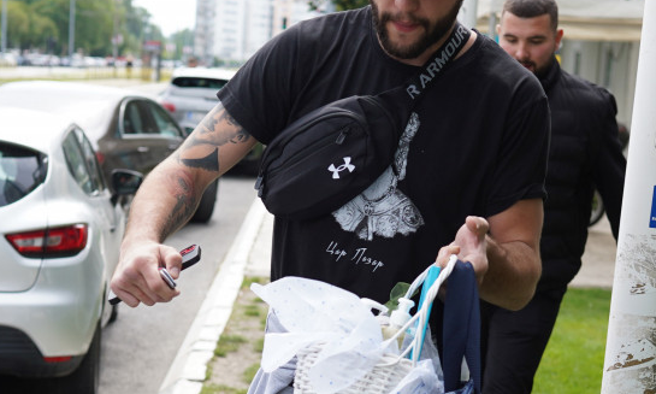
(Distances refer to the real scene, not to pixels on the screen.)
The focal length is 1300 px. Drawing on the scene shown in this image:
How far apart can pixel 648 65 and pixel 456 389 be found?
2.58ft

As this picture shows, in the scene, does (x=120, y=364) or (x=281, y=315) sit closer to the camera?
(x=281, y=315)

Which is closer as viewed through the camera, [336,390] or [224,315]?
[336,390]

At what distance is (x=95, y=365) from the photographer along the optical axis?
6.83m

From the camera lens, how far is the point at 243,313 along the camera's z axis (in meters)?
9.69

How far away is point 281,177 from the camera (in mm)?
2706

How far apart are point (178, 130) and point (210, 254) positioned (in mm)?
1607

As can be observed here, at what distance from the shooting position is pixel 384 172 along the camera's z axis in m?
2.71

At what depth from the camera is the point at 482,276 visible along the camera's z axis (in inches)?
102

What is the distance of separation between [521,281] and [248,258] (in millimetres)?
9792

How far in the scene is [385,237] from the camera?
2.72 metres

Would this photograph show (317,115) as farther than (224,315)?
No

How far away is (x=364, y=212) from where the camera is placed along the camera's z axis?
2720mm

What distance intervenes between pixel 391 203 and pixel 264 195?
0.91ft

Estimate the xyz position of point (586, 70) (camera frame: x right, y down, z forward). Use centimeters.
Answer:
(419, -203, 2142)

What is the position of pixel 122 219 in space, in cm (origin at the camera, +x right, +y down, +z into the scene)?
(-133, 15, 839)

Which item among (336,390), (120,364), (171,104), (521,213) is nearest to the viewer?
(336,390)

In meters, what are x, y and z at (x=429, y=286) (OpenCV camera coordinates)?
(0.19, 0.16, 2.41)

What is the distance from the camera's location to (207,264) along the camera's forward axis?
12823 mm

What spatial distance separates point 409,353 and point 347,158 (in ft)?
1.48

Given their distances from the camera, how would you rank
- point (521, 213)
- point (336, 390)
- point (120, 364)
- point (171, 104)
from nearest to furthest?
point (336, 390), point (521, 213), point (120, 364), point (171, 104)

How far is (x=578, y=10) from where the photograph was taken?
33.6ft

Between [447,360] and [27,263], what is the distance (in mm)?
4154
